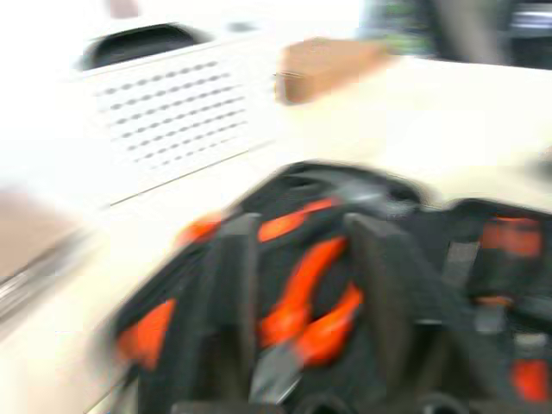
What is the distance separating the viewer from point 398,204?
0.261 metres

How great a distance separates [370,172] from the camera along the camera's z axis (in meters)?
0.272

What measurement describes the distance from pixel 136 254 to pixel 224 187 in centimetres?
11.6

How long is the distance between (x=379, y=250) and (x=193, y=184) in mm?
330

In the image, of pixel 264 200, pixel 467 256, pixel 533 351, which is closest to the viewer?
pixel 533 351

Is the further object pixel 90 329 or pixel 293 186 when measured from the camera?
pixel 293 186

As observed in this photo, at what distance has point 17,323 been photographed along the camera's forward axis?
246 mm

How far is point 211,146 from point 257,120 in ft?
0.228

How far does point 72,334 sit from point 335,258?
0.636 feet

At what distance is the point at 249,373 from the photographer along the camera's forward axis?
2.59 inches

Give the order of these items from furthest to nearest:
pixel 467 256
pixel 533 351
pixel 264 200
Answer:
pixel 264 200 > pixel 467 256 > pixel 533 351

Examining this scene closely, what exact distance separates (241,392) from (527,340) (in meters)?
0.179

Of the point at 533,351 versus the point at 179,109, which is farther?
the point at 179,109

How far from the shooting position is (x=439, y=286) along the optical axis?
66 mm

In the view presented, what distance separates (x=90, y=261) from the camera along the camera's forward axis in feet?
0.986

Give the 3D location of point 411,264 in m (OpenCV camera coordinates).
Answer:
(0.028, 0.011, 0.070)

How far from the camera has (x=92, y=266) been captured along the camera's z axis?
0.970 ft

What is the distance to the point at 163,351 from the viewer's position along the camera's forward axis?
0.062 m

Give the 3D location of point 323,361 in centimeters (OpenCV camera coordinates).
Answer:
(2.4, 7.8, 17.4)

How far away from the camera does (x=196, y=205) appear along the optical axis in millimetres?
350

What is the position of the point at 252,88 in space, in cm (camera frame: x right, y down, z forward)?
(-2.8, -14.4, 40.1)
